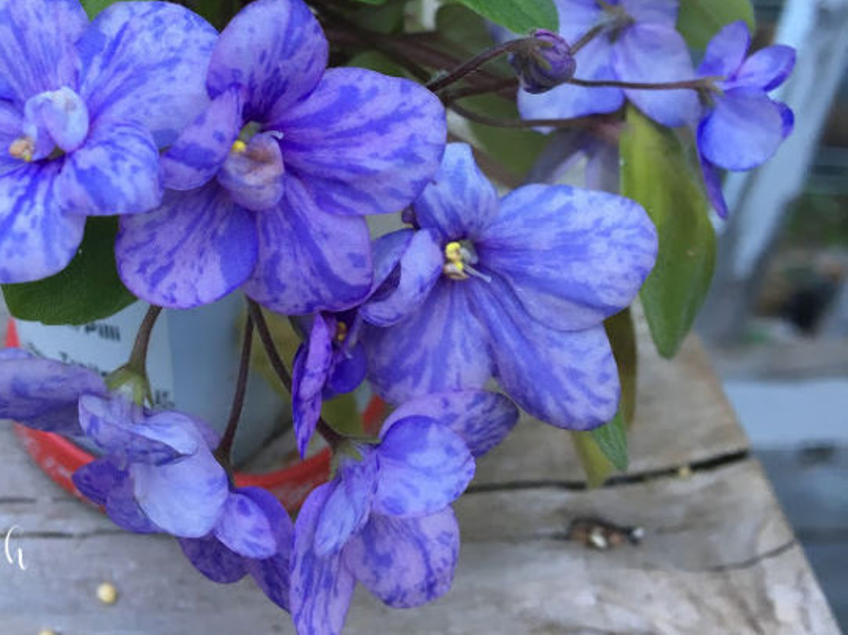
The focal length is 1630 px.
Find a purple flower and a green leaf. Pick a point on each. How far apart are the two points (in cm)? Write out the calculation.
Purple flower: pixel (27, 109), depth ≈ 20.2 cm
Green leaf: pixel (674, 227), depth ≈ 25.6 cm
Difference across the image ≈ 9.3 cm
Depth difference = 25.6 − 20.2 = 5.4 cm
Straight-line distance = √(difference across the image² + depth difference²) = √(9.3² + 5.4²) = 10.8 cm
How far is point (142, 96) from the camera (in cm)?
20.2
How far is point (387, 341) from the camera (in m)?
0.22
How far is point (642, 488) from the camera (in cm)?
31.5
